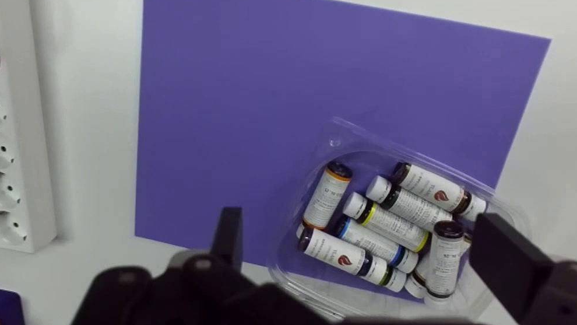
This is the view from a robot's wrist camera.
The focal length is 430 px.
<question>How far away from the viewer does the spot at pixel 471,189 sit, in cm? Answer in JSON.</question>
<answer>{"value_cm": 36.9}</answer>
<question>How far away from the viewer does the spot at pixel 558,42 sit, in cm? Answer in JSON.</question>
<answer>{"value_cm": 33.2}</answer>
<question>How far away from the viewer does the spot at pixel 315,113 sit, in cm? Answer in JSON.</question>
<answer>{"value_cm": 37.6}</answer>
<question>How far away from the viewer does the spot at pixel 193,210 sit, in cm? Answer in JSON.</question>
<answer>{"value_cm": 42.5}</answer>
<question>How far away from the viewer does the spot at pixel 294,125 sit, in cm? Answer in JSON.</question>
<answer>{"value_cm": 38.2}</answer>
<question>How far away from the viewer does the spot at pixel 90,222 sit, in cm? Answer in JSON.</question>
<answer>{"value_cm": 44.8}</answer>
